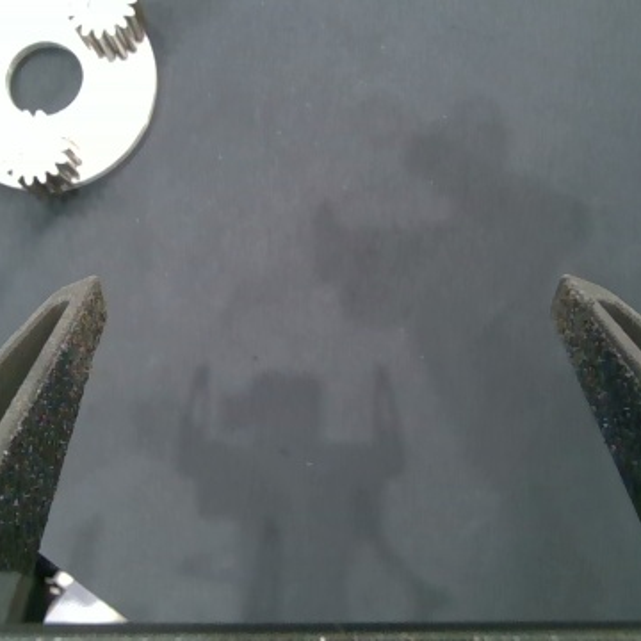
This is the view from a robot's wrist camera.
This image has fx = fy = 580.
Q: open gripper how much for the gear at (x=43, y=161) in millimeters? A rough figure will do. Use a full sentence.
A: In reality, the gear at (x=43, y=161) is 42mm wide.
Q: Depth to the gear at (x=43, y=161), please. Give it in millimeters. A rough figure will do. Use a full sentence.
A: The gear at (x=43, y=161) appears at a camera distance of 349mm.
